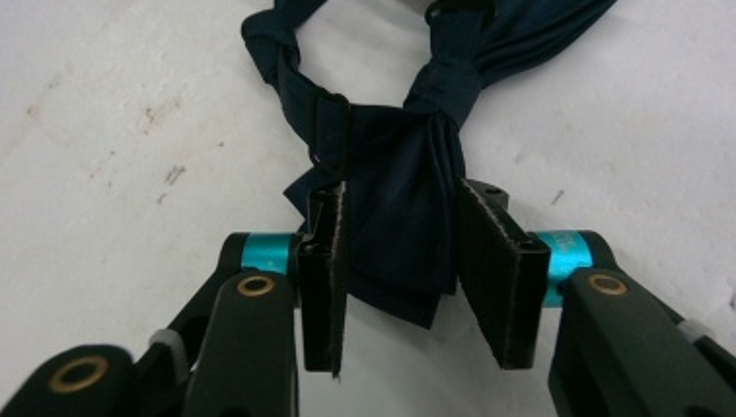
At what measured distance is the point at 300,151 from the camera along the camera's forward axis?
0.460ft

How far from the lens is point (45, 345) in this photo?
0.478 feet

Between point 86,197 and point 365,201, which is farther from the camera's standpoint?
point 86,197

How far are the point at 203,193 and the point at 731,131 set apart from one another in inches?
6.05

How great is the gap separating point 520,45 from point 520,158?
3.0 centimetres

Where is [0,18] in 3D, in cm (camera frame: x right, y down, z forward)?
(-20.2, -10.4, 22.5)

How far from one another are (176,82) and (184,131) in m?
0.025

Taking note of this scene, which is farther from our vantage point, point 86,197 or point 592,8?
point 86,197

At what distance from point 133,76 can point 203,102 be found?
0.142 ft

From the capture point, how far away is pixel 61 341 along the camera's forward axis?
0.474ft

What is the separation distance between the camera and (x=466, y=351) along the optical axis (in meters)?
0.107

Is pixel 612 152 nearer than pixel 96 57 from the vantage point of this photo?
Yes

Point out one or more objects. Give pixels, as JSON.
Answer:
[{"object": "bow tie", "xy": [400, 209]}]

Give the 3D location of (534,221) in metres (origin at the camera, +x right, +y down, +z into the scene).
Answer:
(0.044, 0.003, 0.112)

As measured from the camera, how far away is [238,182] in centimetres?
14.4

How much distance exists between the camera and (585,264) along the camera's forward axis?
0.074 m

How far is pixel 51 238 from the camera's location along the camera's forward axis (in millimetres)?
161

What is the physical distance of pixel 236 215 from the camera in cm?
14.0
